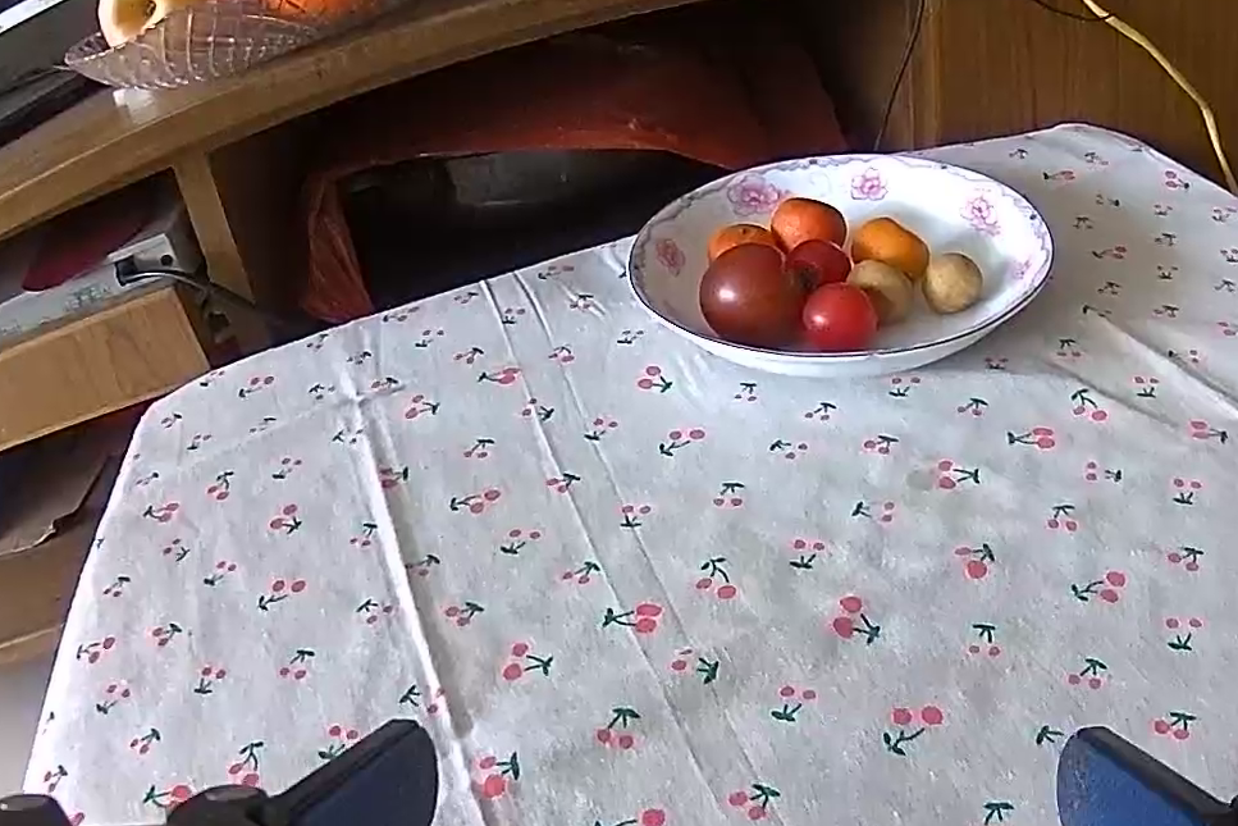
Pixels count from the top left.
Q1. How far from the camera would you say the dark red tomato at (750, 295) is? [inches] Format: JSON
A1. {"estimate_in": 14.2}

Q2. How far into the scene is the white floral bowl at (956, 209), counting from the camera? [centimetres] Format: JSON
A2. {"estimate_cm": 43.3}

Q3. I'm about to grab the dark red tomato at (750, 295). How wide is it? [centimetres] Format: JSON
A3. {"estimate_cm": 4.0}

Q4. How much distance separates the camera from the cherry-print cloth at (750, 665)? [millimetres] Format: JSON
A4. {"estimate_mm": 272}

